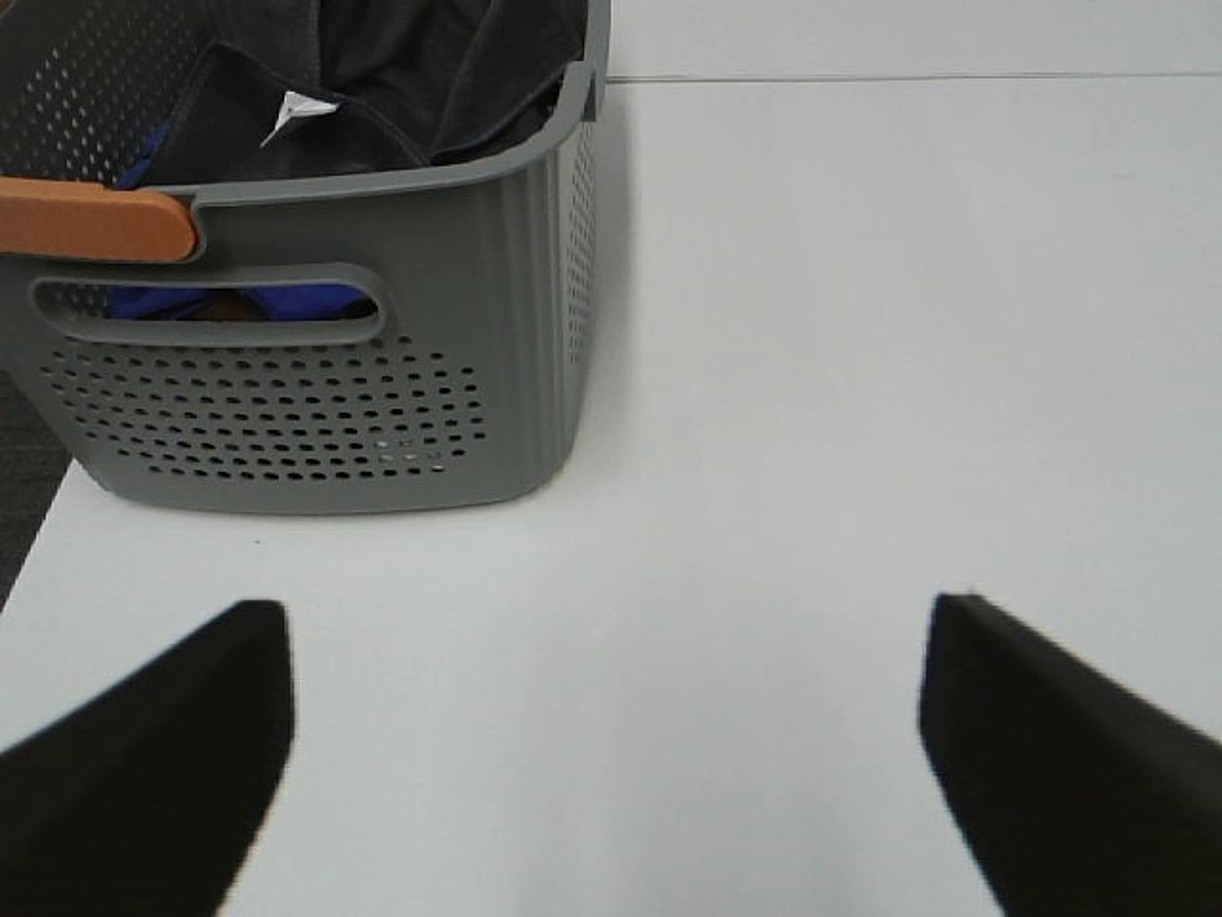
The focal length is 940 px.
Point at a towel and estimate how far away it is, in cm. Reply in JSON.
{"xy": [411, 79], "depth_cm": 55.1}
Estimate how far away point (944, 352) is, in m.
0.512
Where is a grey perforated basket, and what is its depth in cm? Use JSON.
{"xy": [327, 409], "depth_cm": 37.7}
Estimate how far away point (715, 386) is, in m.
0.497
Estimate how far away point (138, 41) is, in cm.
53.0
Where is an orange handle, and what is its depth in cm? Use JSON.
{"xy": [96, 218], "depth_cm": 29.1}
